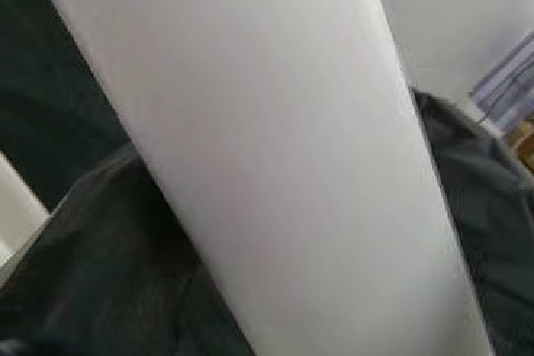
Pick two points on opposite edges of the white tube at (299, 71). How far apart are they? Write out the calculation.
Actual size ≈ 3.3 cm
Endpoints: (146, 159), (384, 23)
Apparent size = √((384 − 146)² + (159 − 23)²) = 274 px
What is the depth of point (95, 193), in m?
0.069
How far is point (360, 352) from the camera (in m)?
0.076
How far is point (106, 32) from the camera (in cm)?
6.2
